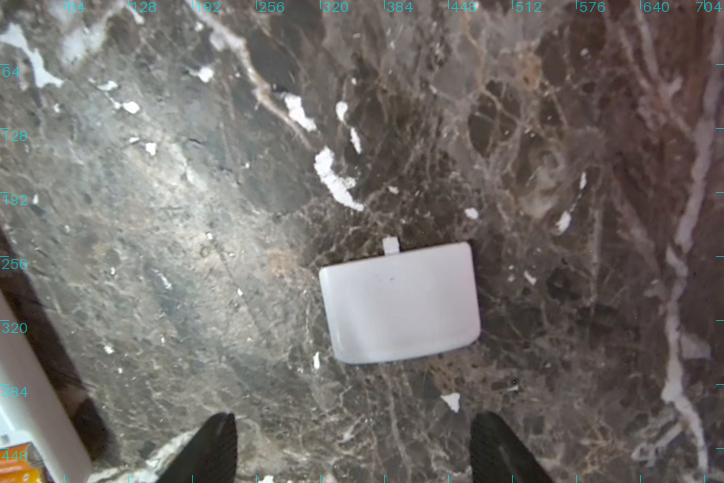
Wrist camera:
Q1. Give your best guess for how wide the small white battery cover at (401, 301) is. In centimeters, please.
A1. 4.9 cm

